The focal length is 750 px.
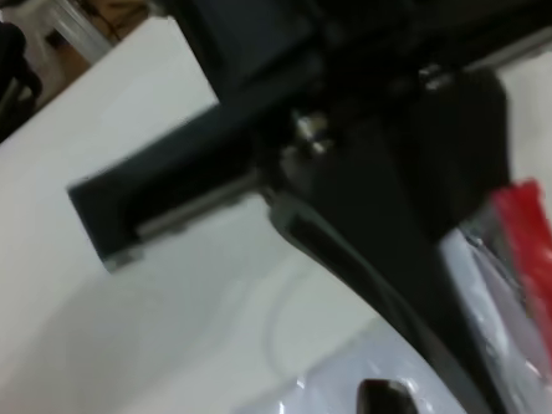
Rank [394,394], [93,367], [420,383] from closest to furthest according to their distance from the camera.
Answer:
[394,394], [420,383], [93,367]

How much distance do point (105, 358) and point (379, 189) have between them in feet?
0.899

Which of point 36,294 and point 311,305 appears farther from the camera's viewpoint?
point 36,294

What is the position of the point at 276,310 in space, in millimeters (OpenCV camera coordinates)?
(0, 47, 339)

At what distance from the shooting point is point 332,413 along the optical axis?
295 mm

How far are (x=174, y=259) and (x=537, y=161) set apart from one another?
189mm

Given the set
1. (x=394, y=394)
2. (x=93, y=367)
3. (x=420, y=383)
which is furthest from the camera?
(x=93, y=367)

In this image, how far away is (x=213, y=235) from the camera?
393mm

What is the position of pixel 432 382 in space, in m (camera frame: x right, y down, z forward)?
(0.057, 0.065, 0.281)

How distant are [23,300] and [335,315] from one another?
0.242m

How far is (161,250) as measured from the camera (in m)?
0.412

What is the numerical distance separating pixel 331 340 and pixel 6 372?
229 millimetres

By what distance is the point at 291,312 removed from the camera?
0.334m

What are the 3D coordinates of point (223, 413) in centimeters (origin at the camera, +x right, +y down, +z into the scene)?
(-2.3, 9.0, 32.7)

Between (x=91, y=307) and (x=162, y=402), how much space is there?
9.6 cm

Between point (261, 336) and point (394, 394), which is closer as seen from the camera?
point (394, 394)

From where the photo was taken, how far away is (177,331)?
14.60 inches

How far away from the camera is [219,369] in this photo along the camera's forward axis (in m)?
0.341

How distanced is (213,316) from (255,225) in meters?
0.051

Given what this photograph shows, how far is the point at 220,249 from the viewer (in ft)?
1.261

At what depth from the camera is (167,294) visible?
390 millimetres

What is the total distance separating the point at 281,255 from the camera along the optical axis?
0.356 metres
